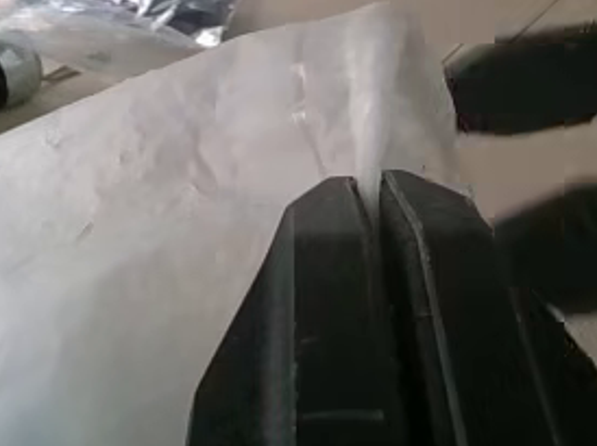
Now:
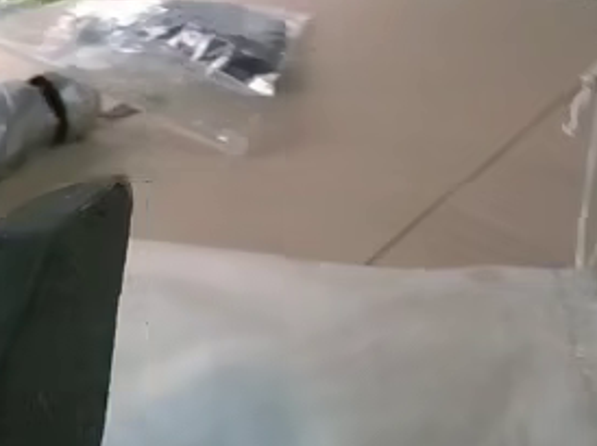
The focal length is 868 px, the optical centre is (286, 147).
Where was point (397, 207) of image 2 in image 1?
hidden
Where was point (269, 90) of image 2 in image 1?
[215, 43]
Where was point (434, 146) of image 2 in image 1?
hidden
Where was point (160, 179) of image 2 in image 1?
hidden
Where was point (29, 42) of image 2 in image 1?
out of view
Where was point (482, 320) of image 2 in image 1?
hidden
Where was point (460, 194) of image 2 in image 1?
hidden
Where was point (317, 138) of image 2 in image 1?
hidden
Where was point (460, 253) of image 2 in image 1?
hidden
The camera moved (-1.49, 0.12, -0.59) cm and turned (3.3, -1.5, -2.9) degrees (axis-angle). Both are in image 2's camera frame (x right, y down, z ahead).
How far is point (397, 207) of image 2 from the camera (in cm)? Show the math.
Same point in image 1: hidden, so can't triangulate
Estimated depth: about 37.8 cm
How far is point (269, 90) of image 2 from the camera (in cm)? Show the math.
Same point in image 1: (215, 43)
Lens distortion: small
With the camera's turn undone = (215, 43) rotated by (-3.3, 1.5, 2.9) degrees = (242, 91)
Shift in x = 242 - 269 = -27 px
Pixels from centre = 242 - 286 = -44 px
Depth = (focal length * move right - pixels from centre * move ahead) / shift = (868 * (-1.49) - (-44) * (-0.59)) / (-27) = (-1293.32 - 25.96) / (-27) = -1319.28 / (-27) = 48.9 cm
